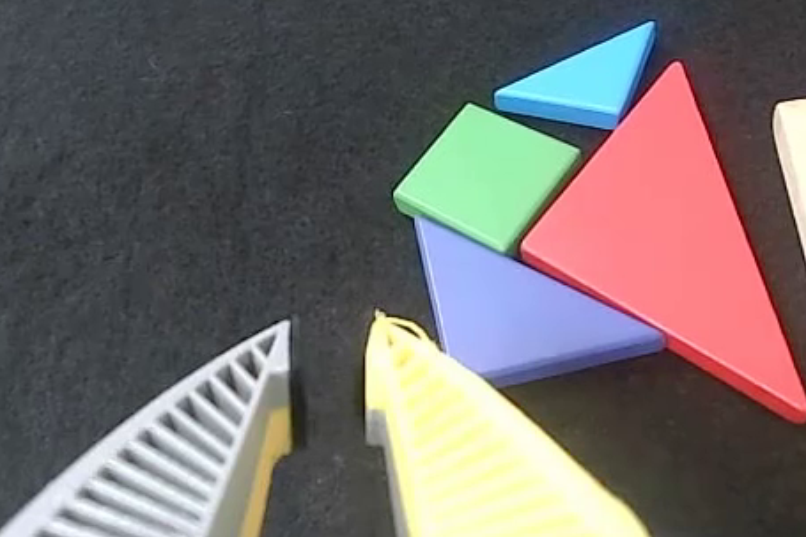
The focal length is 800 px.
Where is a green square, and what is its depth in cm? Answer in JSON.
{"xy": [489, 174], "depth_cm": 20.5}
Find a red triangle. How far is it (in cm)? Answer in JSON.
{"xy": [643, 231], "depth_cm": 18.8}
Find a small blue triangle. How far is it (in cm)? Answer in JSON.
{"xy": [589, 89], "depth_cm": 21.5}
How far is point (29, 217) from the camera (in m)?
0.256
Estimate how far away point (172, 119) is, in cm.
26.2
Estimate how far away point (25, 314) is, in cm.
23.6
